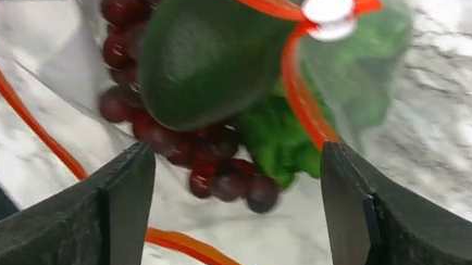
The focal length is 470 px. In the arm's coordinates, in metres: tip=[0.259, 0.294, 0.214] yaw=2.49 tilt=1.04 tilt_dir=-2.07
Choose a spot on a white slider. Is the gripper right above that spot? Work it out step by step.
White slider: pixel (328, 8)
Going straight down, the gripper lands at: (290, 154)
Error right in the picture ~ 0.030 m
Error up in the picture ~ 0.045 m
Picture right, in the arm's axes = (cos(yaw), sin(yaw)) = (cos(2.49), sin(2.49)) = (-0.795, 0.606)
Picture up, in the arm's axes = (-sin(yaw), cos(yaw)) = (-0.606, -0.795)
Move = error right * picture right + error up * picture up = 0.030 * (-0.795, 0.606) + 0.045 * (-0.606, -0.795) = (-0.051, -0.018) m
Target = tip + move = (0.259, 0.294) + (-0.051, -0.018) = (0.208, 0.276) m
Length of the move = sqrt((-0.051)**2 + (-0.018)**2) = 0.054 m
Lined up (within 0.02 m)? 0.054 >= 0.02, so no
